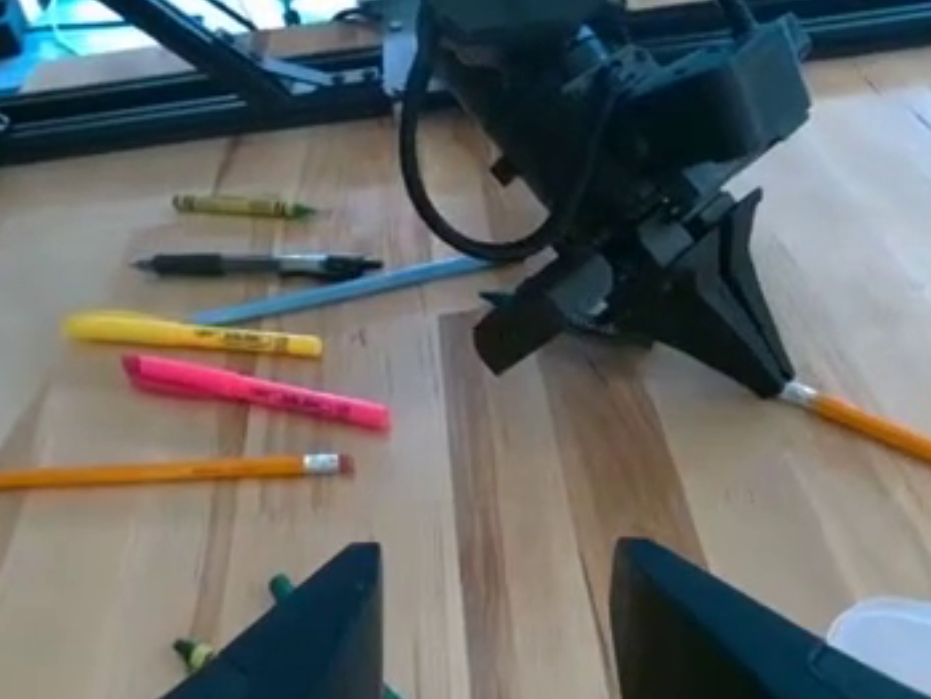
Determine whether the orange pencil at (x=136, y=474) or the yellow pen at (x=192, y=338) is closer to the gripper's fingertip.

The orange pencil.

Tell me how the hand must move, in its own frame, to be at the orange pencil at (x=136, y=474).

12.9 cm to the left / 9.1 cm down / 24.0 cm forward.

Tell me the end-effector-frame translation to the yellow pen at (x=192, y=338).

12.0 cm to the left / 5.2 cm down / 31.6 cm forward.

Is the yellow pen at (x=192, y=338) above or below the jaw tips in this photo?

Above.

